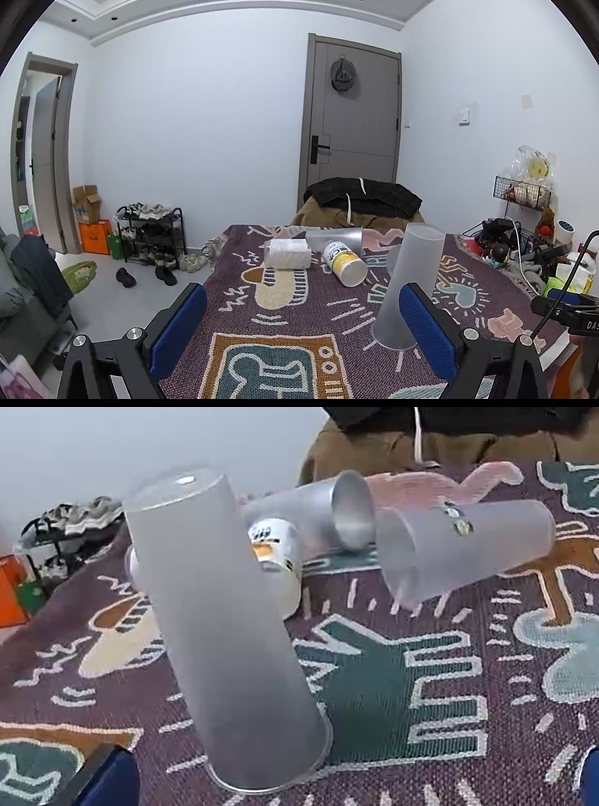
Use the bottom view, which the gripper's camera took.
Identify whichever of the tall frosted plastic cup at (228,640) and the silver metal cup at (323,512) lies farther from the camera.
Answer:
silver metal cup
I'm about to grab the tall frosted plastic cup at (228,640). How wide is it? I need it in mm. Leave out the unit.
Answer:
64
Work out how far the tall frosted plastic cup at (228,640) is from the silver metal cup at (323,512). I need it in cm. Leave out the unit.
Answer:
29.3
